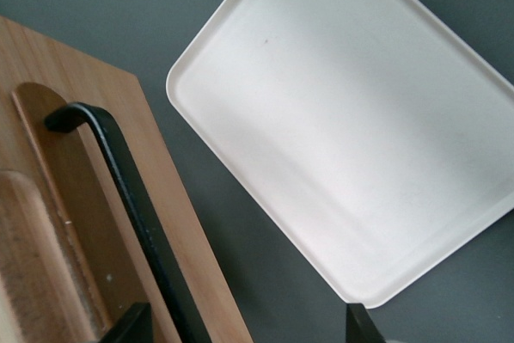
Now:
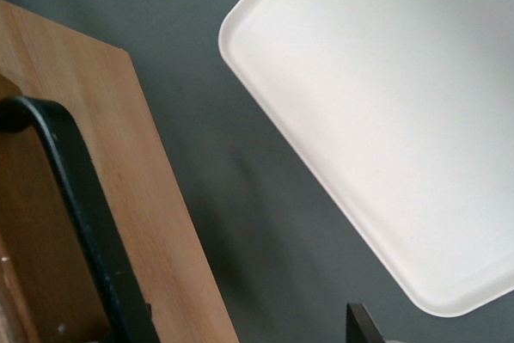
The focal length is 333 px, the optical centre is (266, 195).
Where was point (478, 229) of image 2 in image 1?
[386, 231]
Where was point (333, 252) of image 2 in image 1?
[273, 260]
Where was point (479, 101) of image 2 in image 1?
[374, 127]
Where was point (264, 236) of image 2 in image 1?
[215, 252]
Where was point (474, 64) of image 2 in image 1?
[367, 99]
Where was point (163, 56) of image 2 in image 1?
hidden
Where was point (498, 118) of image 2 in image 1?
[389, 140]
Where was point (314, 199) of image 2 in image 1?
[254, 216]
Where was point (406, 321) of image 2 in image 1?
[339, 315]
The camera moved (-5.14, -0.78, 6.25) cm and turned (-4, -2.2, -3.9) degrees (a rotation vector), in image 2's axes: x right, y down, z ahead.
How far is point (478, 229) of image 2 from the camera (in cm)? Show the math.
Same point in image 1: (386, 231)
Lens distortion: small
Without the rotation = (386, 231) rotated by (4, 2.2, 3.9) degrees = (398, 217)
Parallax in x = 398 - 478 = -80 px
Pixels from centre = 398 - 266 = 132 px
Depth = (focal length * move right - pixels from centre * move ahead) / parallax = (333 * (-5.14) - 132 * 6.25) / (-80) = (-1711.62 - 825) / (-80) = -2536.62 / (-80) = 31.7 cm
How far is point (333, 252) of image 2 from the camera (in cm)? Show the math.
Same point in image 1: (273, 260)
Lens distortion: small
Without the rotation = (273, 260) rotated by (4, 2.2, 3.9) degrees = (282, 237)
Parallax in x = 282 - 333 = -51 px
Pixels from centre = 282 - 266 = 16 px
Depth = (focal length * move right - pixels from centre * move ahead) / parallax = (333 * (-5.14) - 16 * 6.25) / (-51) = (-1711.62 - 100) / (-51) = -1811.62 / (-51) = 35.5 cm
